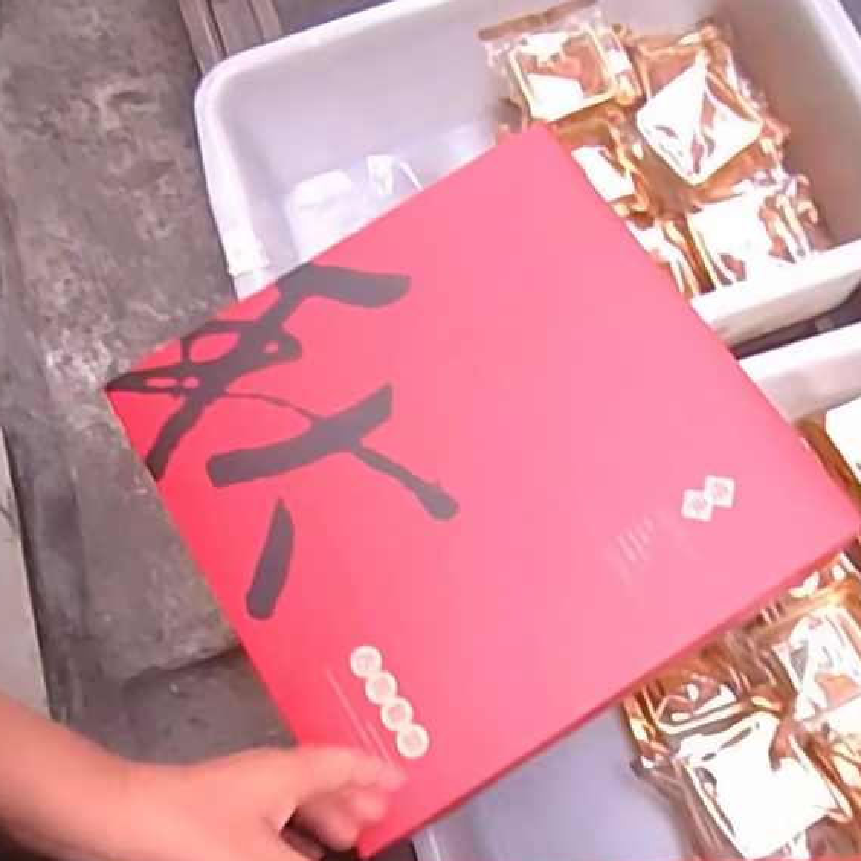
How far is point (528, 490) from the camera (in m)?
0.582
